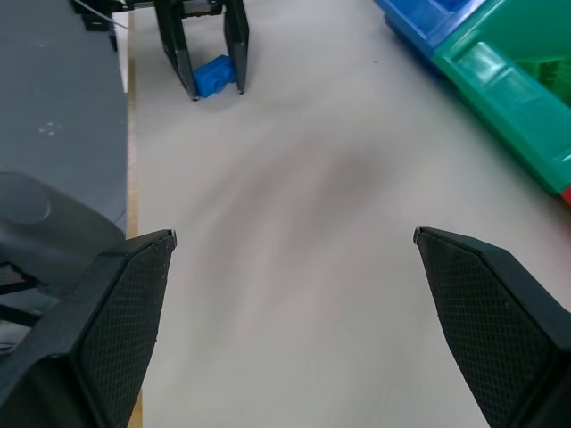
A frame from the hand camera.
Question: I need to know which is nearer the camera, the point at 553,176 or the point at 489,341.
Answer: The point at 489,341

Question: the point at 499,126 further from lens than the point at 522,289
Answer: Yes

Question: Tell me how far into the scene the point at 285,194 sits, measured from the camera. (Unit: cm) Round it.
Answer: 19 cm

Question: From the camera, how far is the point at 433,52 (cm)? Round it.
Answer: 24 cm

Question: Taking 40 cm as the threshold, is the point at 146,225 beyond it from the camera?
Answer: No

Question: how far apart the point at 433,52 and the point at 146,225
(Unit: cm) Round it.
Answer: 21 cm

